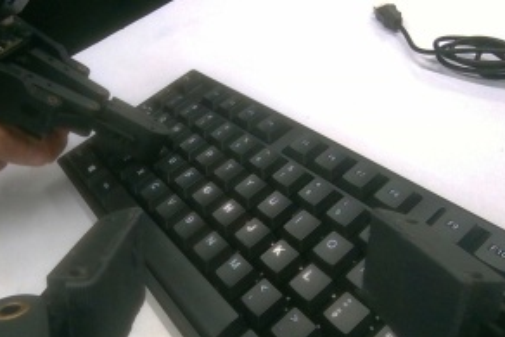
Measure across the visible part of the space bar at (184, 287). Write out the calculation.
Physical span ≈ 1.6 cm
Opposite edges: (173, 298), (199, 274)
Apparent span = sqrt((199 - 173)^2 + (298 - 274)^2) = 35 px
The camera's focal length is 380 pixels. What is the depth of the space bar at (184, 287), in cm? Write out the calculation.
Distance from the camera = focal length * physical span / apparent span = 380 * 1.6 / 35 = 17.4 cm
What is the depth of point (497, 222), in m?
0.178
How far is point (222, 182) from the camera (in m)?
0.210
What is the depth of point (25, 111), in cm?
19.5
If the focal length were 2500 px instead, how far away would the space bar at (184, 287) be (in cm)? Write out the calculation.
Distance from the camera = focal length * physical span / apparent span = 2500 * 1.6 / 35 = 114.3 cm
